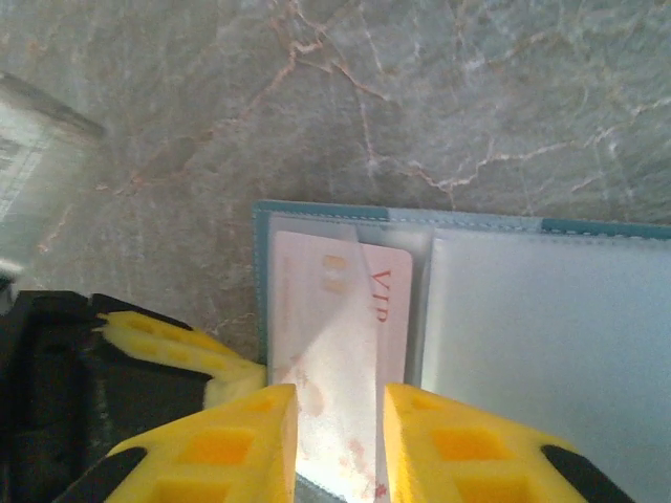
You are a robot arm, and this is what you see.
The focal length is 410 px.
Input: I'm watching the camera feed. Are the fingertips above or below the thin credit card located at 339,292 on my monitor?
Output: below
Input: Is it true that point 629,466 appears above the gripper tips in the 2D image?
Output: no
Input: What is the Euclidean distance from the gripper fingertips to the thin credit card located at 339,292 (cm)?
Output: 4.9
